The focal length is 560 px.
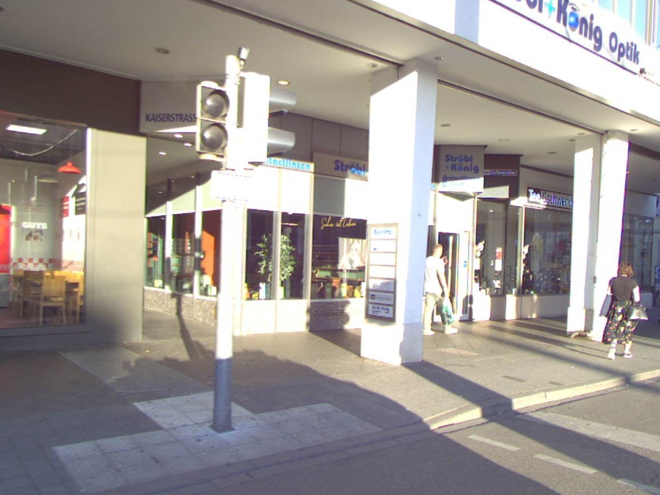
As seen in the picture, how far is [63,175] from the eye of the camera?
39.7ft

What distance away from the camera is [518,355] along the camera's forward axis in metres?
8.96

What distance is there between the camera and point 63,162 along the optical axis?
1215cm

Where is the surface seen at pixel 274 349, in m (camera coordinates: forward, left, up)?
(8.65, 0.85, -1.51)

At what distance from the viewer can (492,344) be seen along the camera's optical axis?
1004 cm

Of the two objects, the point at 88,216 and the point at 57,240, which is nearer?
the point at 88,216

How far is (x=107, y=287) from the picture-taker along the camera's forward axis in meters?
8.76

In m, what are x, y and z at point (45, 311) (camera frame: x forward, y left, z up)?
(9.53, 4.85, -1.06)

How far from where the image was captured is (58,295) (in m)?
9.60

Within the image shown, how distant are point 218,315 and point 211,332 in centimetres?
69

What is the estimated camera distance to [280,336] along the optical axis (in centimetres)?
996

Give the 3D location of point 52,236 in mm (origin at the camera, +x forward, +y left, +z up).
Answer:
(12625, 6262, 231)

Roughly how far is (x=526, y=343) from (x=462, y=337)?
1.15m

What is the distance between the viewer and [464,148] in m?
13.5

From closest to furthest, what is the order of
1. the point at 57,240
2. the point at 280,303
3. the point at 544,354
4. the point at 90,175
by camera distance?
1. the point at 90,175
2. the point at 544,354
3. the point at 280,303
4. the point at 57,240

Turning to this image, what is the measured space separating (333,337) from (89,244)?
4309 millimetres

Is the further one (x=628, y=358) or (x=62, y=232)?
(x=62, y=232)

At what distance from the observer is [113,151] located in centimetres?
883

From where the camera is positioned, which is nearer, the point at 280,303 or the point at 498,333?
the point at 280,303

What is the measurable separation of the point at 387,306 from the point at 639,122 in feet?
22.6

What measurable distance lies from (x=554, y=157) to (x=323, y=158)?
23.4 feet

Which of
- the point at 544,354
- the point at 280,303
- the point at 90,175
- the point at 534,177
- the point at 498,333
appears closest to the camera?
the point at 90,175

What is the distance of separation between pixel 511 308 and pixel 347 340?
24.1 ft
